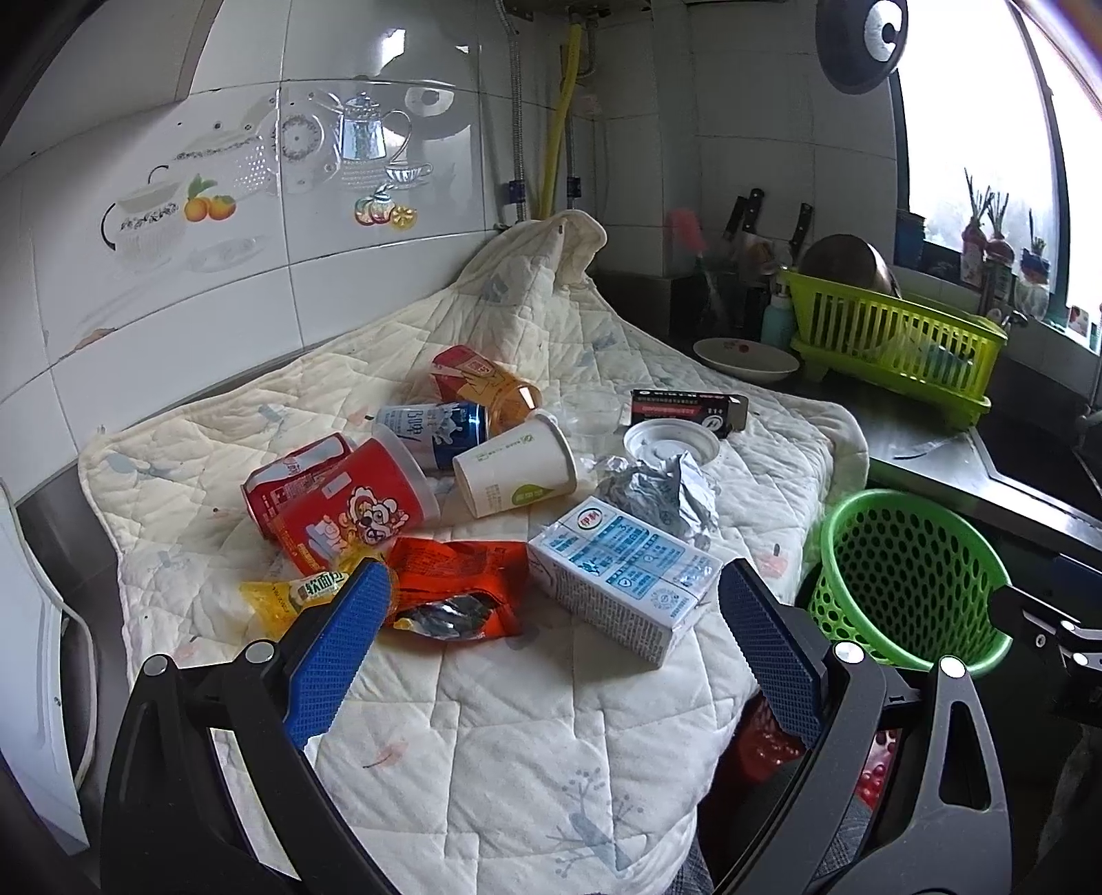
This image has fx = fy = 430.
Of the white paper cup located at x=522, y=467 and the red snack cup located at x=377, y=495, the shallower in depth is the red snack cup.
Width-wise, the white paper cup located at x=522, y=467 comes in at 6cm.
The longest visible dimension of the white paper cup located at x=522, y=467 is 9cm.
Going straight from the red snack cup located at x=377, y=495 to the quilted cream cloth located at x=537, y=763 covers 20cm.
Comparing the quilted cream cloth located at x=537, y=763 with the red can located at x=288, y=476, the object at greater depth is the red can.
Going straight from the white paper cup located at x=522, y=467 to the red can located at x=288, y=476 covers 20cm.
